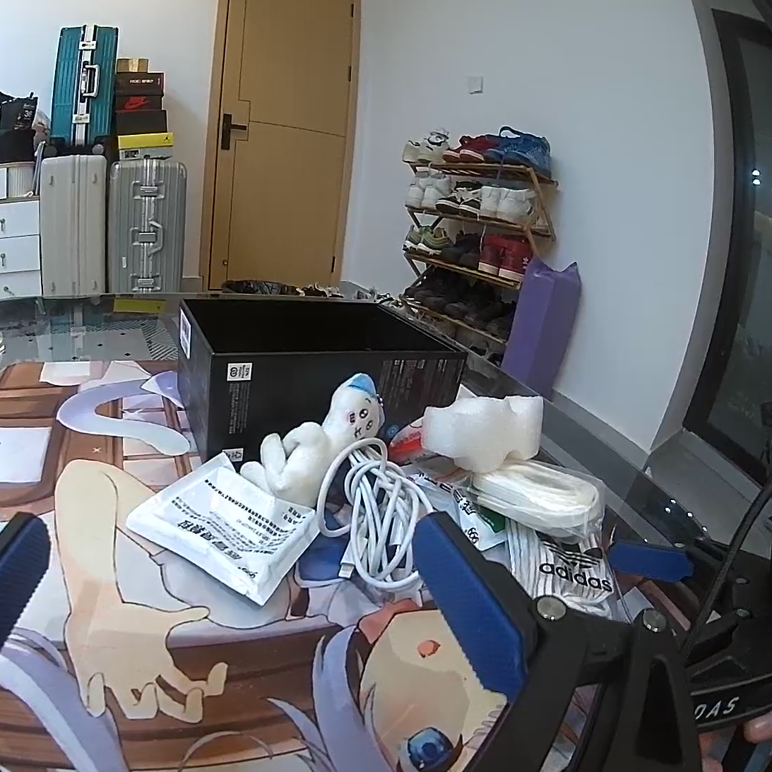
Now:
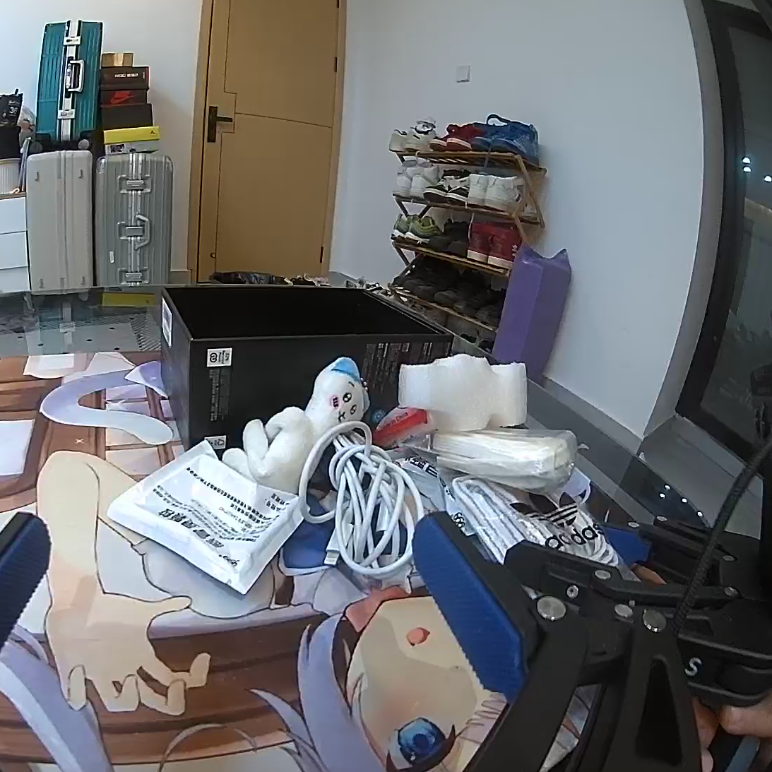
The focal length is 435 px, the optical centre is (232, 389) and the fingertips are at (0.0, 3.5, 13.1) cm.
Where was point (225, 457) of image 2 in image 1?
[243, 470]
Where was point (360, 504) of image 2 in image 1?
[374, 519]
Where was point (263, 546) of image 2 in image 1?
[280, 558]
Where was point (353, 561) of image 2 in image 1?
[367, 574]
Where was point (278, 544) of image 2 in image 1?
[295, 557]
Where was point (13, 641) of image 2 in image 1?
[31, 648]
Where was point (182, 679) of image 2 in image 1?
[200, 687]
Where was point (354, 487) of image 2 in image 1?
[369, 501]
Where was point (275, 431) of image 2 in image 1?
[292, 446]
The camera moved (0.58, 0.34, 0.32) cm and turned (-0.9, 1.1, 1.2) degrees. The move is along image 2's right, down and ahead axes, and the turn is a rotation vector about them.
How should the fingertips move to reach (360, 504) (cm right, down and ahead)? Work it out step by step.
Same point in image 1: (374, 519)
Lens distortion: small
Without the rotation = (374, 519) rotated by (0.9, -1.1, -1.2) degrees = (367, 508)
Shift in x = 367 - 360 = 7 px, too small to triangulate
Depth by eye ≈ 18.6 cm
Right of the camera ≈ 5.8 cm
Down from the camera ≈ 5.2 cm
Offset = (right, down, depth) - fingertips = (5.8, 5.2, 18.6) - (0.0, 3.5, 13.1) = (5.8, 1.7, 5.5) cm
Would the fingertips close on that exact spot? no
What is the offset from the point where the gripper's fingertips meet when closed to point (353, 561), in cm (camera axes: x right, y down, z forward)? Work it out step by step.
Same point in image 1: (367, 574)
Lens distortion: too large to triangulate
Depth by eye ≈ 16.7 cm
Right of the camera ≈ 5.1 cm
Down from the camera ≈ 7.2 cm
Offset = (right, down, depth) - fingertips = (5.1, 7.2, 16.7) - (0.0, 3.5, 13.1) = (5.1, 3.7, 3.6) cm
Would the fingertips close on that exact spot? no
